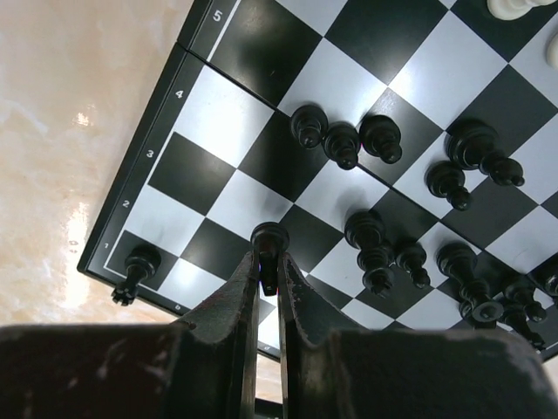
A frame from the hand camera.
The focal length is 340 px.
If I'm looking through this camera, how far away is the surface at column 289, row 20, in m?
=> It's roughly 0.123 m from the lens.
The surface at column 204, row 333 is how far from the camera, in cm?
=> Its depth is about 6.8 cm.
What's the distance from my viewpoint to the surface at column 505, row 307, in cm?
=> Approximately 18.7 cm.
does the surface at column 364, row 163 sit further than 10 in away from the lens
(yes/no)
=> No
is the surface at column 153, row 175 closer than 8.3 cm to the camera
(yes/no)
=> No
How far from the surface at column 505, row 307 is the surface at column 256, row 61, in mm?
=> Somewhere around 182 mm.
